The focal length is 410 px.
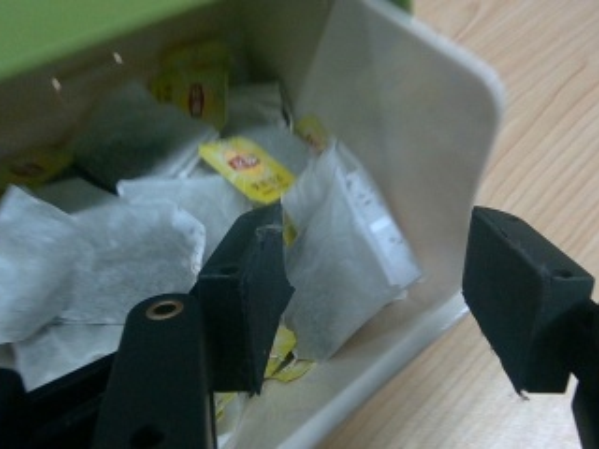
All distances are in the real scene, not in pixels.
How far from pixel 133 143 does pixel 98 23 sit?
0.217ft

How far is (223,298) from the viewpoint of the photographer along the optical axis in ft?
0.238

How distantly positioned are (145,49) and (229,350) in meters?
0.128

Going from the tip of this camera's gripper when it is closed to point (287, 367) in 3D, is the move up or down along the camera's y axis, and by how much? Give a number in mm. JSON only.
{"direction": "down", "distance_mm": 41}

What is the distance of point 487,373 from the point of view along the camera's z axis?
165 mm

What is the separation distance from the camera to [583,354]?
6.7 cm

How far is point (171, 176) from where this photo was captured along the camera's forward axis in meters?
0.132

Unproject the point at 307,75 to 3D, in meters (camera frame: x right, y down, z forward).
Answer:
(0.003, -0.055, 0.150)

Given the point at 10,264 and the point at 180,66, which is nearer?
the point at 10,264

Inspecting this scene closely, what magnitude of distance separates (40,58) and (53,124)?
0.073m

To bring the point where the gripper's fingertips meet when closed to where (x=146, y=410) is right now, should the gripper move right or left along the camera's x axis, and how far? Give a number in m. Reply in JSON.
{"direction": "left", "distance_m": 0.039}

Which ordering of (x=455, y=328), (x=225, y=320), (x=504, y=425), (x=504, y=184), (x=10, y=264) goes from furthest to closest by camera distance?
(x=504, y=184) > (x=455, y=328) > (x=504, y=425) > (x=10, y=264) > (x=225, y=320)

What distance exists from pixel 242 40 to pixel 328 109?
0.184 ft

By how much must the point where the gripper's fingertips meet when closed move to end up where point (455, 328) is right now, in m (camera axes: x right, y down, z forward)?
(0.049, 0.039, 0.064)

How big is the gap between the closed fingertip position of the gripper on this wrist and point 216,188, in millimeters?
56

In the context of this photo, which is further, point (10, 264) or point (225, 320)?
point (10, 264)

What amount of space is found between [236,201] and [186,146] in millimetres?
32

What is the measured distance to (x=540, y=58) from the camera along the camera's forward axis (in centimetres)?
26.8

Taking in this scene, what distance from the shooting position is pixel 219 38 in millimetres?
171

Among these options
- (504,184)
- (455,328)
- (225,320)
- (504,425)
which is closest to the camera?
(225,320)

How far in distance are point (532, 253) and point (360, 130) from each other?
72 mm

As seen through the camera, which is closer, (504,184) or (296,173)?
(296,173)

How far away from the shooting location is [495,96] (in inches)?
3.11

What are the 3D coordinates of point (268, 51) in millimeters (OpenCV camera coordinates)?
(-12, -69, 164)

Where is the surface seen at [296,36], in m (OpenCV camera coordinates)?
(-0.001, -0.066, 0.143)

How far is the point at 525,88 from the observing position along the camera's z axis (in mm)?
253

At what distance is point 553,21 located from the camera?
0.289 meters
